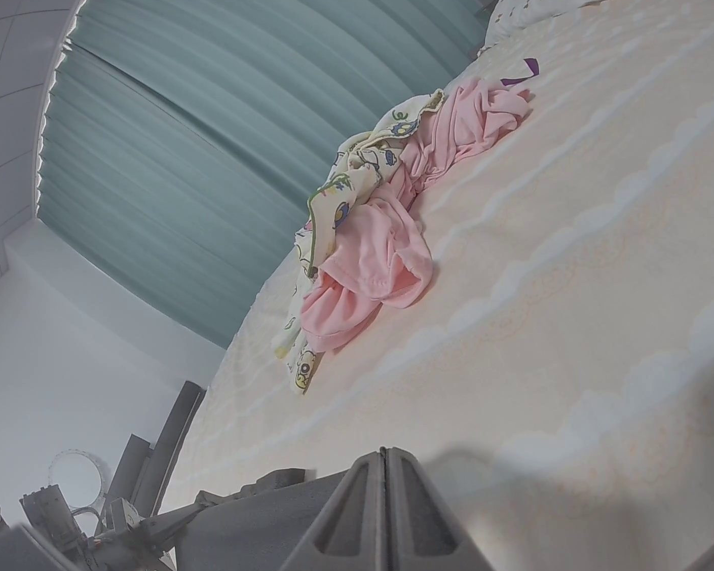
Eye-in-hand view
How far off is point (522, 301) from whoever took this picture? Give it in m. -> 0.109m
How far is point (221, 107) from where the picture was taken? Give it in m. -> 1.277m
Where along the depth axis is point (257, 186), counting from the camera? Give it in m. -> 1.544m
